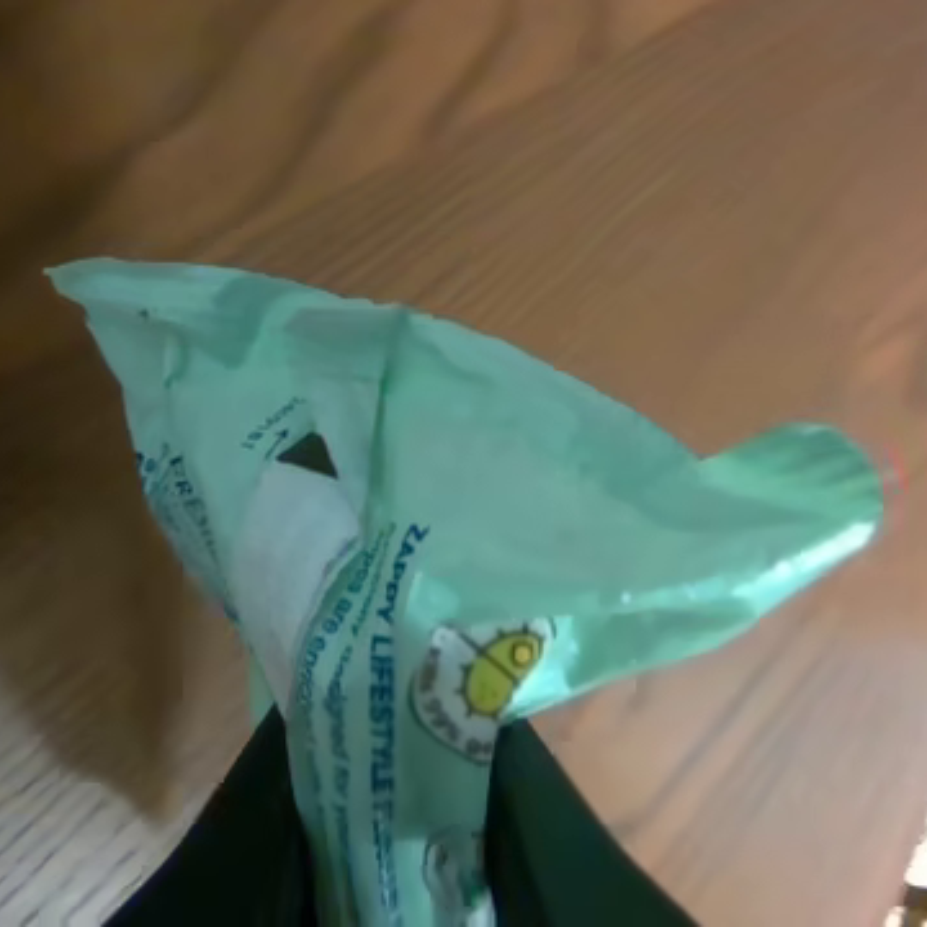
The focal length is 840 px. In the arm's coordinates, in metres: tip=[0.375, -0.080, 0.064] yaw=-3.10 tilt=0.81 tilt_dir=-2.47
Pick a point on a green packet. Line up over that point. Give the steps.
Green packet: pixel (441, 593)
Where the gripper would land: (118, 654)
Gap right in the picture ≈ -0.008 m, after correcting for the viewing angle (in raw pixels, the point is right of the landing spot)
Gap up in the picture ≈ 0.022 m
Picture right, in the arm's axes = (cos(yaw), sin(yaw)) = (cos(-3.10), sin(-3.10)) = (-0.999, -0.042)
Picture up, in the arm's axes = (-sin(yaw), cos(yaw)) = (0.042, -0.999)
Move = gap right · picture right + gap up · picture up = -0.008 · (-0.999, -0.042) + 0.022 · (0.042, -0.999) = (0.009, -0.022) m
Goal = tip + move = (0.375, -0.080) + (0.009, -0.022) = (0.384, -0.102) m
Length of the move = √(0.009² + (-0.022)²) = 0.024 m
Lined up already (within 0.02 m)? 0.024 ≥ 0.02, so no
